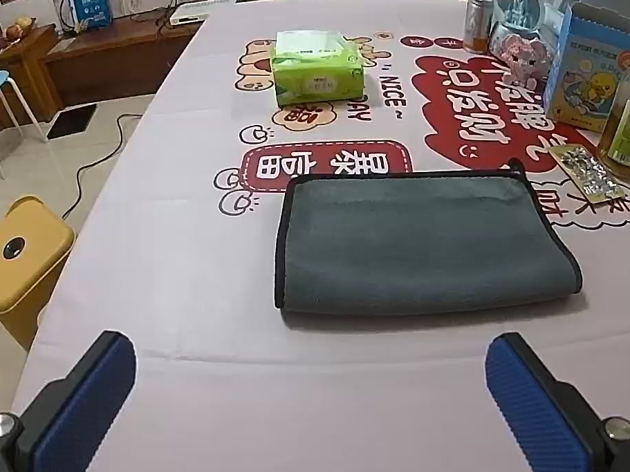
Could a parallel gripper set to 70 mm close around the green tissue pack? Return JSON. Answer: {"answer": false}
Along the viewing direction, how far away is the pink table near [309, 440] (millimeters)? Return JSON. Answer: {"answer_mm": 305}
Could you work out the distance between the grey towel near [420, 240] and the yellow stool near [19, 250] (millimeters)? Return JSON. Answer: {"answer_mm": 939}
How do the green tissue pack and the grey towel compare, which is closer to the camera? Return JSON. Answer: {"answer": "grey towel"}
